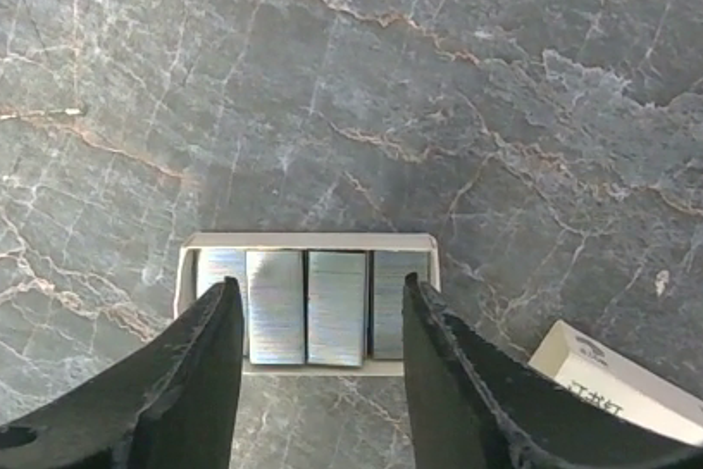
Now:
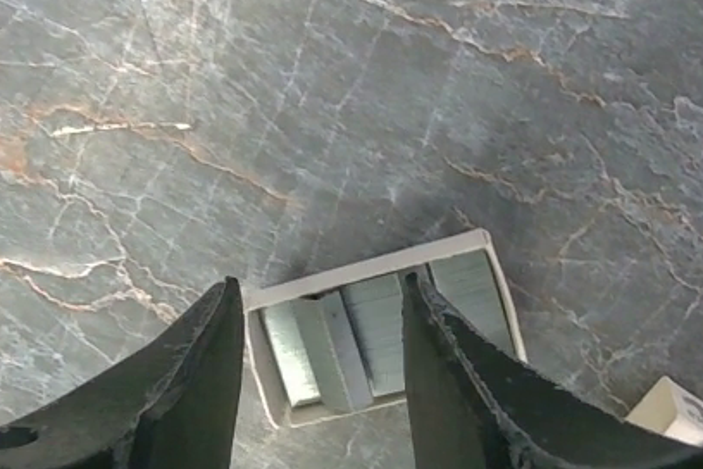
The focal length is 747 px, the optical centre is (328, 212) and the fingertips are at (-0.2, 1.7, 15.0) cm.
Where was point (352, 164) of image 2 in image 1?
[242, 137]
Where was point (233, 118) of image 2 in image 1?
[122, 100]
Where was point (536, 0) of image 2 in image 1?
out of view
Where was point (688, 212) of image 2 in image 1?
[566, 160]
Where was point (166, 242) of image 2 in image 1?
[65, 229]
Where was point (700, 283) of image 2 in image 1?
[583, 227]
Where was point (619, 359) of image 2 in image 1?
[515, 307]
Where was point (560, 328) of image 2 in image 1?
[457, 282]
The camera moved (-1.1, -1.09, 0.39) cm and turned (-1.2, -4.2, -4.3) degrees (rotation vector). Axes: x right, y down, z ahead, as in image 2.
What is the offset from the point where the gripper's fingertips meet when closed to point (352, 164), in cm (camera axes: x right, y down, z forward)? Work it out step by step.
Match in image 1: (242, 137)
Lens distortion: small
Without the rotation = (242, 137) rotated by (1.2, 4.2, 4.3) degrees = (303, 117)
Disparity in x = 303 − 352 = -49 px
Pixels from centre = 303 − 328 = -25 px
Depth = (focal length × move right − pixels from centre × move ahead) / disparity = (747 × (-1.1) − (-25) × 0.39) / (-49) = (-821.7 − (-9.75)) / (-49) = -811.95 / (-49) = 16.6 cm
Right of the camera = (x − centre x) × depth / focal length = (352 − 328) × 16.6 / 747 = 0.5 cm
Down from the camera = (y − centre y) × depth / focal length = (164 − 212) × 16.6 / 747 = -1.1 cm
From the fingertips = (right, down, depth) − fingertips = (0.5, -1.1, 16.6) − (-0.2, 1.7, 15.0) = (0.7, -2.8, 1.6) cm
Between the fingers? no
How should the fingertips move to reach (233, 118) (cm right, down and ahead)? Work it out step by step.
Match in image 1: (122, 100)
Lens distortion: small
Without the rotation = (122, 100) rotated by (1.2, 4.2, 4.3) degrees = (189, 73)
Disparity in y = 73 − 118 = -45 px
Pixels from centre = 73 − 212 = -139 px
Depth = (focal length × move down − pixels from centre × move ahead) / disparity = (747 × (-1.09) − (-139) × 0.39) / (-45) = (-814.23 − (-54.21)) / (-45) = -760.02 / (-45) = 16.9 cm
Right of the camera = (x − centre x) × depth / focal length = (233 − 328) × 16.9 / 747 = -2.1 cm
Down from the camera = (y − centre y) × depth / focal length = (118 − 212) × 16.9 / 747 = -2.1 cm
From the fingertips = (right, down, depth) − fingertips = (-2.1, -2.1, 16.9) − (-0.2, 1.7, 15.0) = (-1.9, -3.8, 1.9) cm
Between the fingers? no
